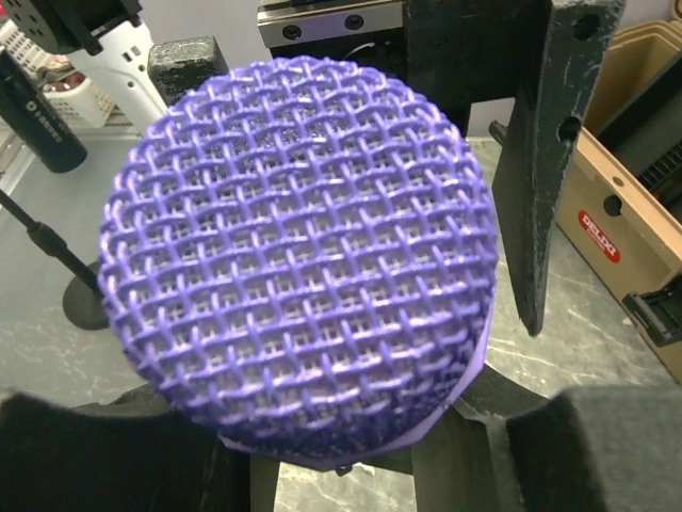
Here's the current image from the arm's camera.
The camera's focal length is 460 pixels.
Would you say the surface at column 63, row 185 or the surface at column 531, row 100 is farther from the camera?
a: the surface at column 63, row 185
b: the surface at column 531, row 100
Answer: a
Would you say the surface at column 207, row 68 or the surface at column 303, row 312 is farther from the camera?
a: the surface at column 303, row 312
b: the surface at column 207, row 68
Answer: b
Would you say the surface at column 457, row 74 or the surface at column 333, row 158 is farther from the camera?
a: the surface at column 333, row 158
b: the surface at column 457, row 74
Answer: b
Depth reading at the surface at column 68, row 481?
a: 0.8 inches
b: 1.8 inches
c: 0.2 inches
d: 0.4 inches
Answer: b
